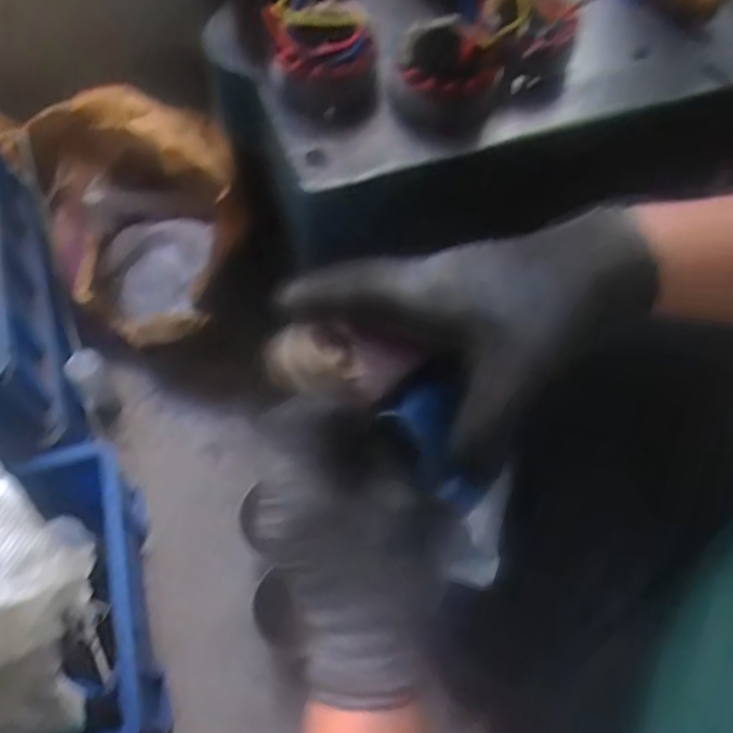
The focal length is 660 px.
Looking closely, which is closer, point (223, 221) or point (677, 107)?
point (677, 107)

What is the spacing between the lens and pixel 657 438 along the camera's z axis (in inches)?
17.51

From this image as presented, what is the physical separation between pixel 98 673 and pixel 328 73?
2.125 feet

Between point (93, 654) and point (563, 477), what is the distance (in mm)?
551

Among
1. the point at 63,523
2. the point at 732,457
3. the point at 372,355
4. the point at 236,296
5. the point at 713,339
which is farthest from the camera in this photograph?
the point at 236,296

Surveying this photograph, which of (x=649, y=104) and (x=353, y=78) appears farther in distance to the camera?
(x=649, y=104)

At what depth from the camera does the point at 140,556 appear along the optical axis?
77.3 centimetres

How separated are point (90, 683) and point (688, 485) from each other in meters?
0.63

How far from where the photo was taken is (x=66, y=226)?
0.83 metres

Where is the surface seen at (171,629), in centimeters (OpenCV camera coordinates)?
(-21.8, 29.4, 73.9)

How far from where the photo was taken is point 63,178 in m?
0.81

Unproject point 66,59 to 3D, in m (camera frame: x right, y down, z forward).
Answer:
(-0.431, -0.440, 0.936)

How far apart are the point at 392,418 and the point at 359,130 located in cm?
28.8

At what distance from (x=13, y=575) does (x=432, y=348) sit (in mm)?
271

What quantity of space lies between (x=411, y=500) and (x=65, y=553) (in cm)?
22.6

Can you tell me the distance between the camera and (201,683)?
0.72m

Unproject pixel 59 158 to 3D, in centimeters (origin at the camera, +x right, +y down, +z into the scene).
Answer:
(-37.9, -25.7, 80.8)

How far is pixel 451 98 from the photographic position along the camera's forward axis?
0.51m

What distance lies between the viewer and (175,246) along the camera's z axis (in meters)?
0.81

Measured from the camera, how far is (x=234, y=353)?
830 mm

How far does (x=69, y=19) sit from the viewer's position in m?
0.88

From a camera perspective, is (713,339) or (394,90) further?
(394,90)

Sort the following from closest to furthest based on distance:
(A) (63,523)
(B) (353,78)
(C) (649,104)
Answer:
(B) (353,78) → (C) (649,104) → (A) (63,523)
